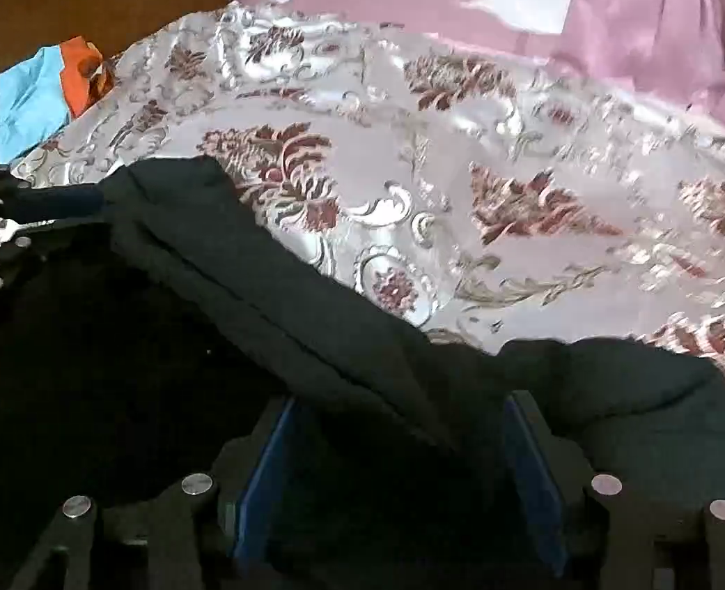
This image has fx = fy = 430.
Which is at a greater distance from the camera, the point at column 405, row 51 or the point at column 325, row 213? The point at column 405, row 51.
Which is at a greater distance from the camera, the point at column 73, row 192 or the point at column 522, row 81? The point at column 522, row 81.
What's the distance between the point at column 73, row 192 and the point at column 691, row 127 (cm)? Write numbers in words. Eighty-five centimetres.
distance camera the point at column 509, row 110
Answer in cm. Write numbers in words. Fifty-three centimetres.
